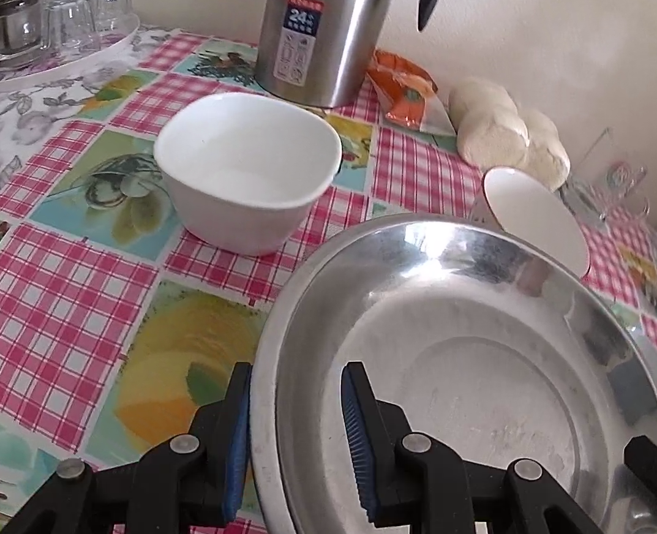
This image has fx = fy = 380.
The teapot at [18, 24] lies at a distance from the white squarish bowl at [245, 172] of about 16 inches.
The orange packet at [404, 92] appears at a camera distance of 15 inches.
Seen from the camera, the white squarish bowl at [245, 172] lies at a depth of 11 inches.
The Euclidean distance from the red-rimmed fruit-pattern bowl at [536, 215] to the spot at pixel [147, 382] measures 13 inches.
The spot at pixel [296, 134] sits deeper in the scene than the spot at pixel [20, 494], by 6 inches.
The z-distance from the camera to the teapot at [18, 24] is 11 inches.
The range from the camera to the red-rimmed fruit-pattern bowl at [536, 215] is 12 inches.
